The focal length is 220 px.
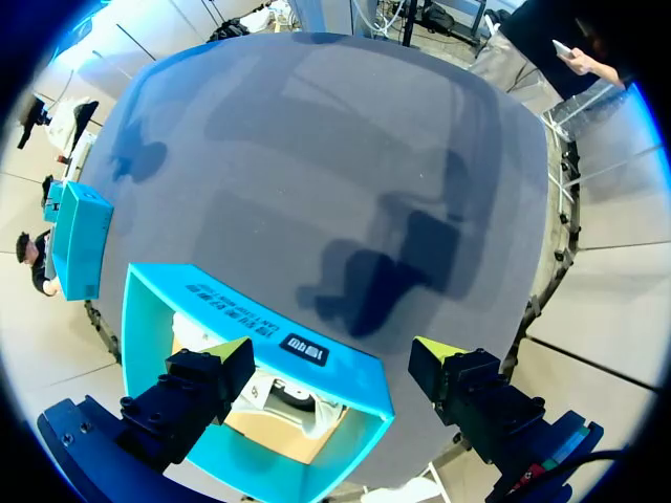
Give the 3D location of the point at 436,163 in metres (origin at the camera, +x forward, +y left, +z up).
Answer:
(0.313, -0.169, 0.152)

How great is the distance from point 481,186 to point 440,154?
0.089 meters

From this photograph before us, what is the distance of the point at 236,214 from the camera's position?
341 millimetres

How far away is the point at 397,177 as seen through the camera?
31.8 cm

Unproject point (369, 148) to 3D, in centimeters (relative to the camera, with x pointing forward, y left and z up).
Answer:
(32.5, -5.8, 17.5)

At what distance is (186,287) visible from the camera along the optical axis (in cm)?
24.7

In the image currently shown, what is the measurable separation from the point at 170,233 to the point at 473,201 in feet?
1.839

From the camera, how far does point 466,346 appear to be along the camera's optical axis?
295mm

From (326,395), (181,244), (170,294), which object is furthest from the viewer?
(181,244)

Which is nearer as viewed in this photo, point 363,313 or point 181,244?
point 363,313

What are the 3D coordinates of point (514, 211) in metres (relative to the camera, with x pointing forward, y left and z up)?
(0.295, -0.325, 0.082)

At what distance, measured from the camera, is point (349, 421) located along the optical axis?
0.884ft

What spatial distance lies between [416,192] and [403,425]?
0.403m

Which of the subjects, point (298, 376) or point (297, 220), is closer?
point (298, 376)

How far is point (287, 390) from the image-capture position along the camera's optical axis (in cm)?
26.7

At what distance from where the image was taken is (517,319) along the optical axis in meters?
0.286

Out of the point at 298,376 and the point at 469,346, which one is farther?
the point at 469,346

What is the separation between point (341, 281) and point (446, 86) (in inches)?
17.77

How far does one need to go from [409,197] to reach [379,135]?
118 millimetres

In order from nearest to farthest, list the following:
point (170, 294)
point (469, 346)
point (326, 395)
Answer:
point (326, 395) < point (170, 294) < point (469, 346)

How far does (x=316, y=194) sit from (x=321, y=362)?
23.6 centimetres

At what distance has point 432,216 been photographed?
0.311 metres

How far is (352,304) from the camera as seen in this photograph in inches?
12.44
